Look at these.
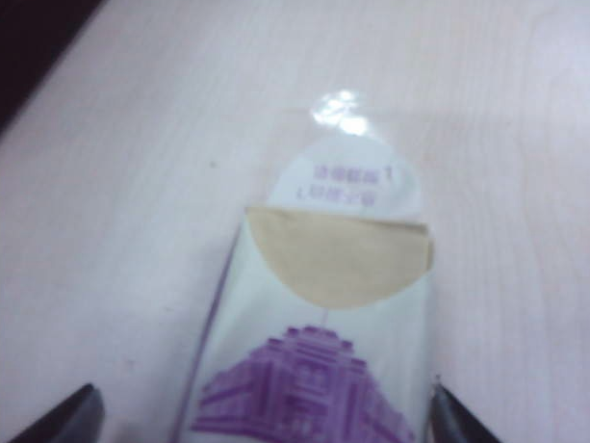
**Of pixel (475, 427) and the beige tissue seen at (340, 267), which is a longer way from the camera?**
the beige tissue seen at (340, 267)

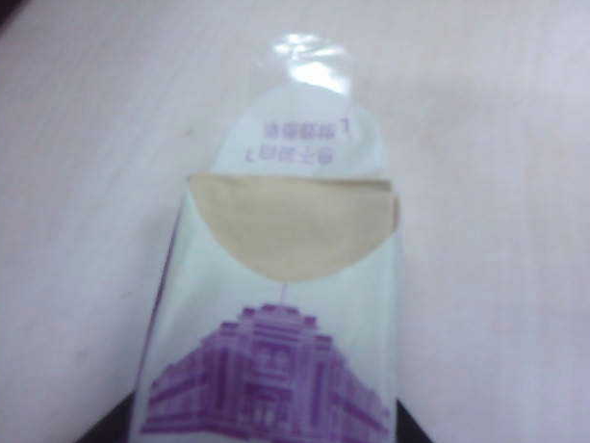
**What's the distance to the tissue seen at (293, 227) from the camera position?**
4 inches

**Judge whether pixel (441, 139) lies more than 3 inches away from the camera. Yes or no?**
yes

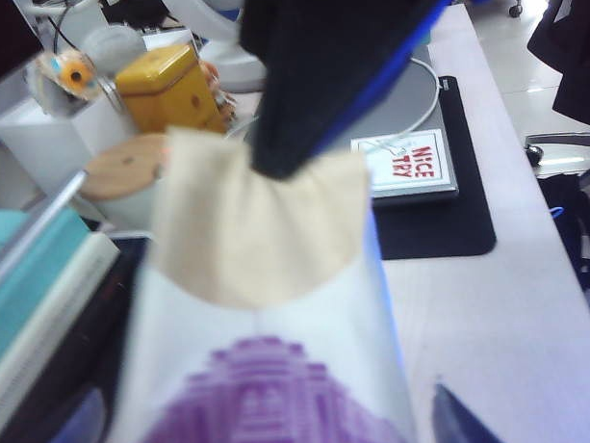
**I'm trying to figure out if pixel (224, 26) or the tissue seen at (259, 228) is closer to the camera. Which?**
the tissue seen at (259, 228)

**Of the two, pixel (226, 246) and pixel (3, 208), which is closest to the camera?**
pixel (226, 246)

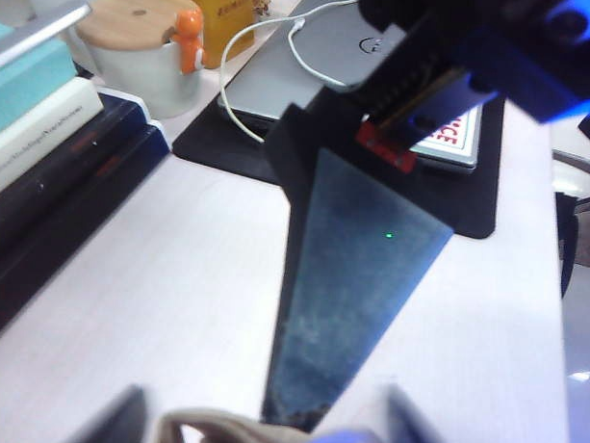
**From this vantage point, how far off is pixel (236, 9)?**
18 inches

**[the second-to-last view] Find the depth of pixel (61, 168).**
19 inches

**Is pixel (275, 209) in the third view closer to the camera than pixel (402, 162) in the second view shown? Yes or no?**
yes

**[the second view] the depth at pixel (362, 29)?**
7 inches

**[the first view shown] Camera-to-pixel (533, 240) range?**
6 inches

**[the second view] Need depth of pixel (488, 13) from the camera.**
7 inches

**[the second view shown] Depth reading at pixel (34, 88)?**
6 inches

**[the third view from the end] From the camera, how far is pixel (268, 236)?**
4 inches

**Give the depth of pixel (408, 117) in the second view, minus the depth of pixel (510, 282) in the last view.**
-6 inches

